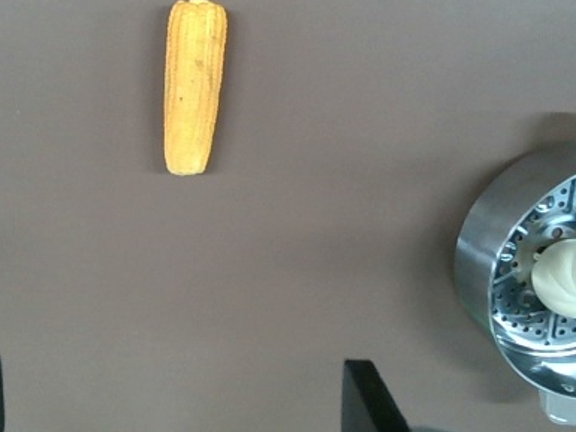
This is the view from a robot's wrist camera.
Operator: How far off is the corn located at 198,21 from whoever took this picture?
Robot: 49.0 cm.
Operator: In the gripper frame, how far must I translate up or down so I'm aligned with the corn located at 198,21?
Robot: Estimate: 14.0 cm up.
